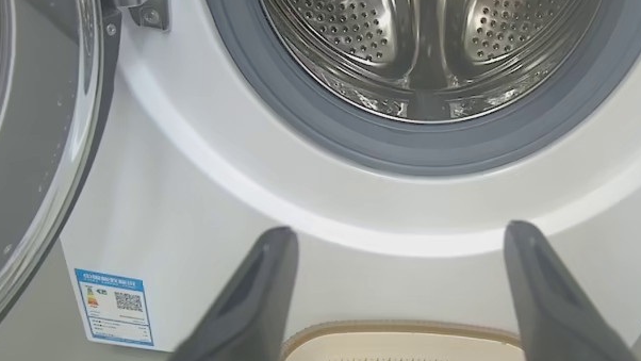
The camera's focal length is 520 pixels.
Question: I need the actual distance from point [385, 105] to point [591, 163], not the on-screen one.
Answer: Roughly 7.0 in.

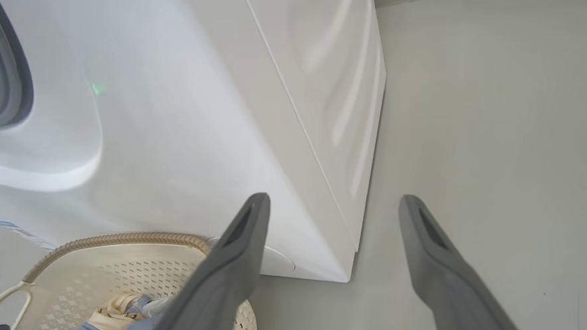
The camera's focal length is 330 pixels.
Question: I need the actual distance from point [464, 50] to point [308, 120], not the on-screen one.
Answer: Roughly 19.3 in.

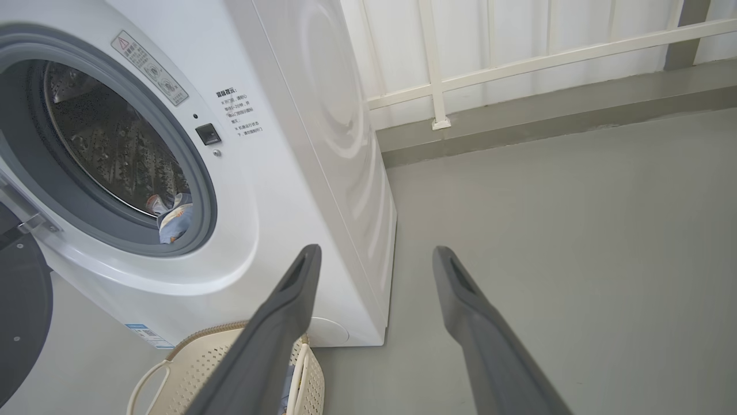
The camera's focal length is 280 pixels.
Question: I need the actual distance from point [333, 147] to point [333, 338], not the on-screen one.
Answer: Roughly 13.3 in.

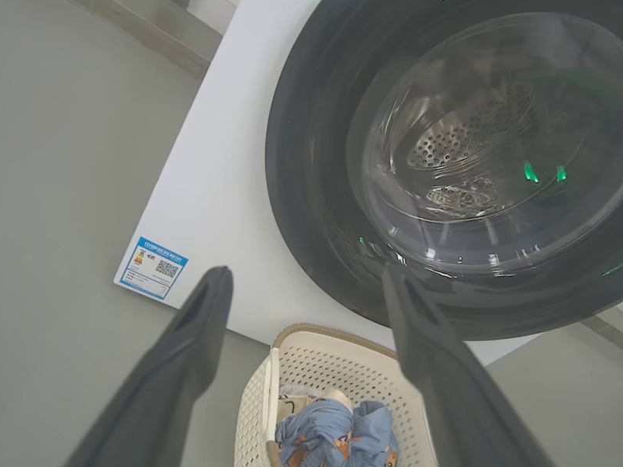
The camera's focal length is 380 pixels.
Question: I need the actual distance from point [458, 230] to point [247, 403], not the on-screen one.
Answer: Roughly 13.6 in.

